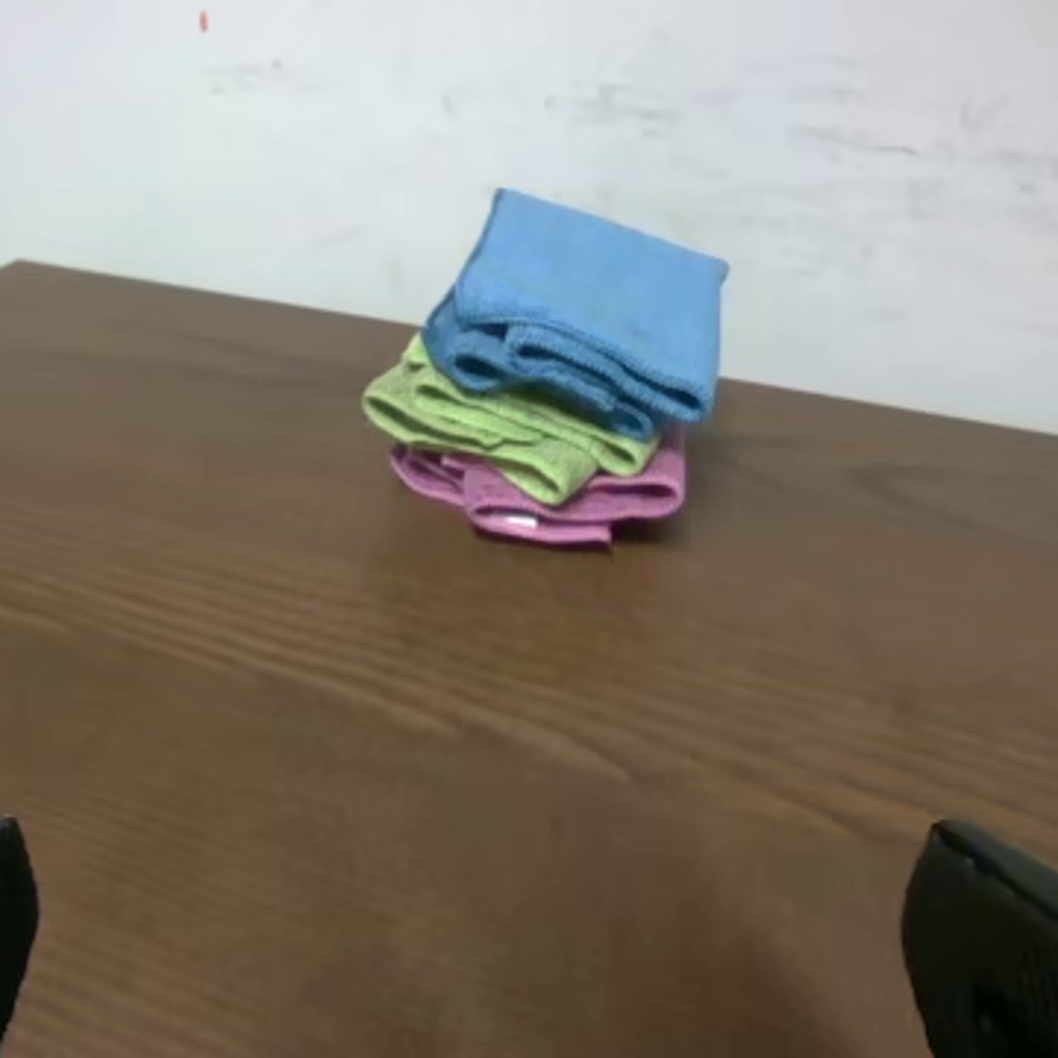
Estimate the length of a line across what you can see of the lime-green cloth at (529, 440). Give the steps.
Physical size ≈ 11.6 cm
Endpoints: (377, 376), (612, 475)
Size in the image = √((612 - 377)² + (475 - 376)²) = 255 px
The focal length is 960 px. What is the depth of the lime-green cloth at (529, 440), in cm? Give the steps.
Depth = focal length · physical size / size in the image = 960 · 11.6 / 255 = 43.7 cm
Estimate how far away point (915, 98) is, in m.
0.536
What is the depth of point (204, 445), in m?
0.505
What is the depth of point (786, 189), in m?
0.579
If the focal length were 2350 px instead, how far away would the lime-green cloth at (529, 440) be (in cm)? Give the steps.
Depth = focal length · physical size / size in the image = 2350 · 11.6 / 255 = 106.9 cm
